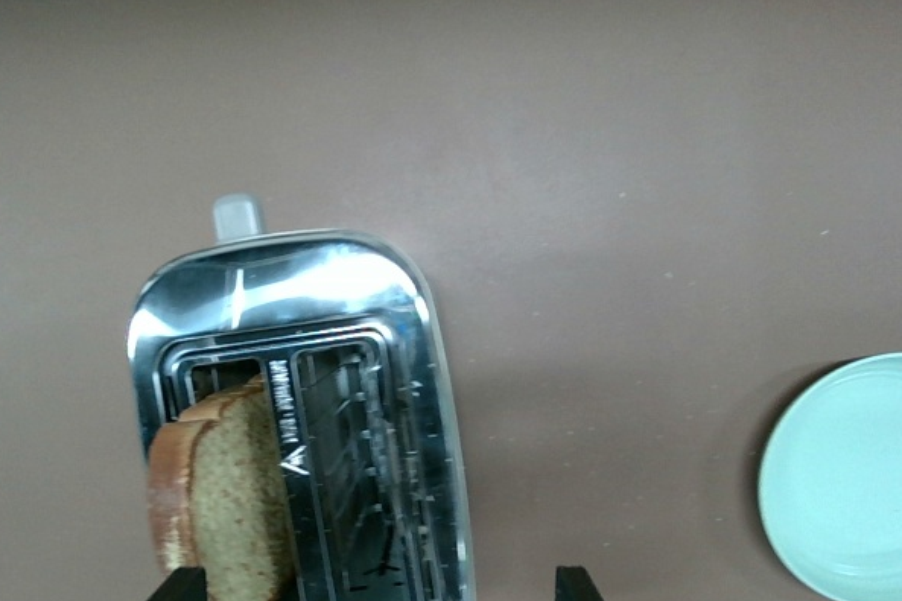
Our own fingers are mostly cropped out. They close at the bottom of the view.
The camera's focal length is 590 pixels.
Prompt: Which way to the blue plate at (832,460) from the tool tip, left or right? Tell me briefly.
Response: The blue plate at (832,460)? right.

Prompt: How far is the bread slice at (218,490) from the end effector fingertips? Tell me briefly.
Response: It measures 0.127 m.

